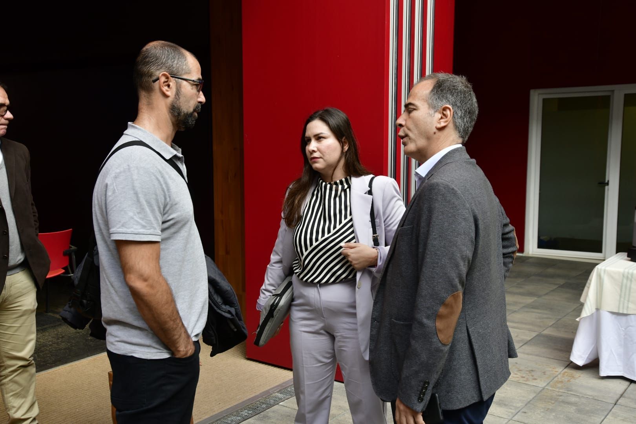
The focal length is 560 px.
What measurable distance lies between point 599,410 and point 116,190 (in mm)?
3027

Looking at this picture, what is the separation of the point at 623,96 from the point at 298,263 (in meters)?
7.24

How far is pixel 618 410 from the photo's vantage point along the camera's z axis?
3246 millimetres

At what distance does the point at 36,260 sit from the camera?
278 centimetres

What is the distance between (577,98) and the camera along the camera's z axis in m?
8.35

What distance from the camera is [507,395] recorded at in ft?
11.4

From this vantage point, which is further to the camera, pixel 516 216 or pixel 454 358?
pixel 516 216

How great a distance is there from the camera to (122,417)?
162 centimetres

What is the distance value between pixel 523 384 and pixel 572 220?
5.52 meters

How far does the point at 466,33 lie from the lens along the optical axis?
906 cm

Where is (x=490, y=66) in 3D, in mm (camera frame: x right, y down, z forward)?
(2722, -2295, 8898)

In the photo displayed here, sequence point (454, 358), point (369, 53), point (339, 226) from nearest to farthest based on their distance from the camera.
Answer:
1. point (454, 358)
2. point (339, 226)
3. point (369, 53)

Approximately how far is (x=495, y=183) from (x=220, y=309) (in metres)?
7.75

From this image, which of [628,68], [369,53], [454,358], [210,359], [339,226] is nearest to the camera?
[454,358]

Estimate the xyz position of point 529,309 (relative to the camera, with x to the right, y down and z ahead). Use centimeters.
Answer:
(208, 96, 555)

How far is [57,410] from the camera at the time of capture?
323cm

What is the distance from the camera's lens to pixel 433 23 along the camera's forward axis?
3545 mm

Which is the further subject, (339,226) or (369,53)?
(369,53)

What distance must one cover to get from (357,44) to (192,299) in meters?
2.13

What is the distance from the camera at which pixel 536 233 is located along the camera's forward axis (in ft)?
28.5

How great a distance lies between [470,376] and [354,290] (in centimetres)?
83

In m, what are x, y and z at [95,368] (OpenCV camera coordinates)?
(-1.54, 1.08, 3.89)

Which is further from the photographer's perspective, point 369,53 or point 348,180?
point 369,53
